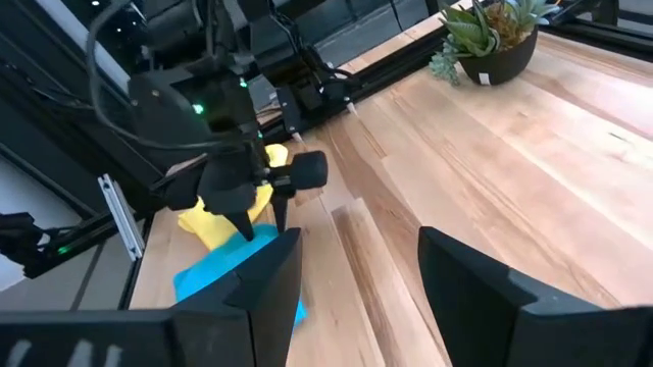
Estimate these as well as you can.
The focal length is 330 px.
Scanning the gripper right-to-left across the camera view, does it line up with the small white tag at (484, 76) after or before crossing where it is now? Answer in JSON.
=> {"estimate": "before"}
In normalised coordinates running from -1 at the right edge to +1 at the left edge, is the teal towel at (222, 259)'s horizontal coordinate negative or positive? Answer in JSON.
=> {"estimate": "positive"}
